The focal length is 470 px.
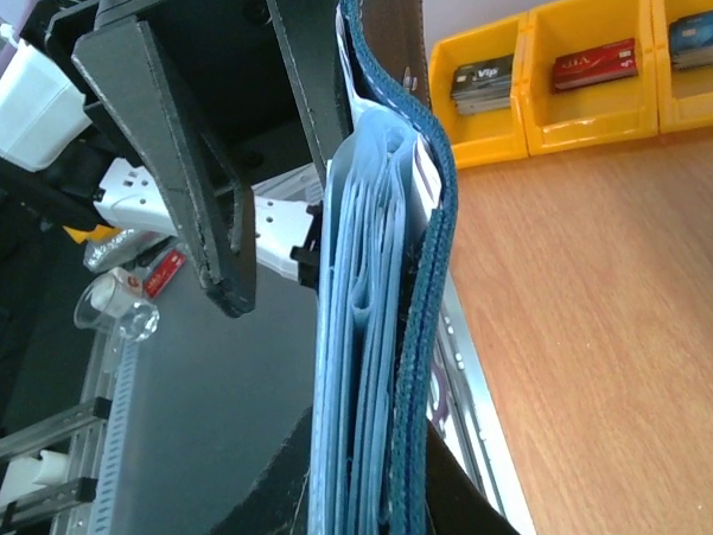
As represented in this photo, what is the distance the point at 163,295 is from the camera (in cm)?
77.2

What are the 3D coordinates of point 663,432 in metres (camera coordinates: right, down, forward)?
(0.230, 0.124, 0.345)

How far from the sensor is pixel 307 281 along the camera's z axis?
1.421 feet

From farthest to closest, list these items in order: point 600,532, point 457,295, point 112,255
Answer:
point 112,255
point 457,295
point 600,532

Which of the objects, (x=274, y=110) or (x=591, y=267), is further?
(x=591, y=267)

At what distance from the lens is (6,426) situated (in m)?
2.44

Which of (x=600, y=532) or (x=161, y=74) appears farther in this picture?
(x=600, y=532)

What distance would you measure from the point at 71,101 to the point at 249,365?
0.38 m

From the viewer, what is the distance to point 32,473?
27.42 inches

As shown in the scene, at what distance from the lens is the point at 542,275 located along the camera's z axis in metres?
0.46

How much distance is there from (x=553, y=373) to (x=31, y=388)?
289.9 centimetres

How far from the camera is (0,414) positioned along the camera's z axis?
253.0 cm

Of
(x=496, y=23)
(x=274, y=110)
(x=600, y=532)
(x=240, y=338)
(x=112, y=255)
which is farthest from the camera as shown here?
(x=112, y=255)

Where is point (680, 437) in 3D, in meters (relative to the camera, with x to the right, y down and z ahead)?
(0.238, 0.125, 0.339)

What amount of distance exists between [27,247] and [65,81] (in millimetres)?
4036

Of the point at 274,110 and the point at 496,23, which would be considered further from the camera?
the point at 496,23

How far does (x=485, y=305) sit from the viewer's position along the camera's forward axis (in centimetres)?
47.0

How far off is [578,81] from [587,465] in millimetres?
415

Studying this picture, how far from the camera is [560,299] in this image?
434 mm

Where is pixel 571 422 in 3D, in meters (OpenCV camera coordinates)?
(0.176, 0.127, 0.380)

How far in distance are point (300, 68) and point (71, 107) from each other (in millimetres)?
260

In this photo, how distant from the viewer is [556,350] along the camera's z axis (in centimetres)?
41.3

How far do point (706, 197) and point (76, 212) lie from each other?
565 mm
